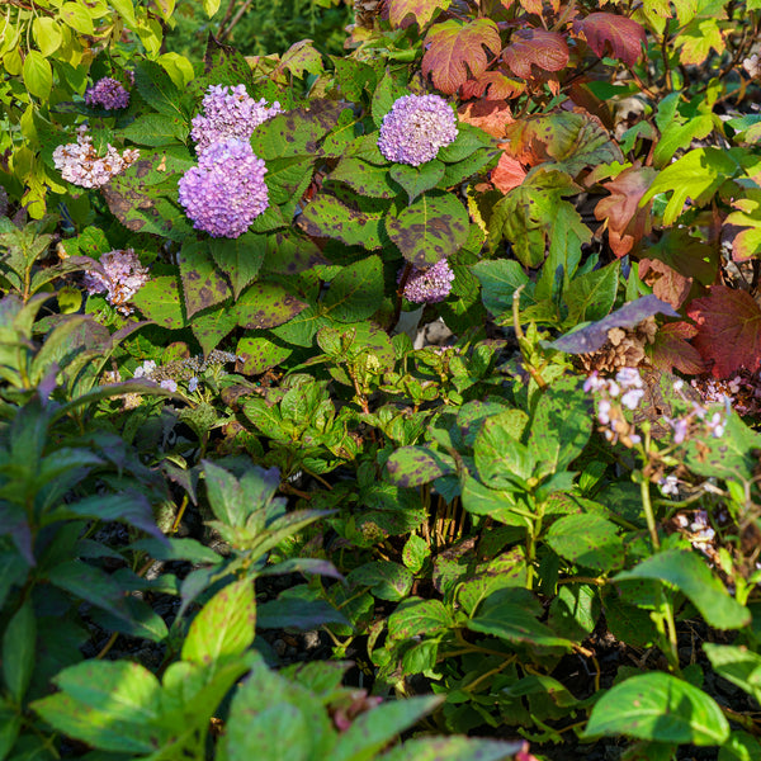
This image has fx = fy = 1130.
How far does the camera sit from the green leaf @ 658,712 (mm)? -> 1086 mm
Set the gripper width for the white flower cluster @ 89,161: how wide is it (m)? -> 0.122 m
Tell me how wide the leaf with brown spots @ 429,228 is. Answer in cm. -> 11.1 cm
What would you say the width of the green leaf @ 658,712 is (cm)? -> 6.5 cm
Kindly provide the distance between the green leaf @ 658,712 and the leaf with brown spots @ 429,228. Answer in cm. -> 76.9 cm
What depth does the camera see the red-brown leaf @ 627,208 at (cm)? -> 168.2 cm
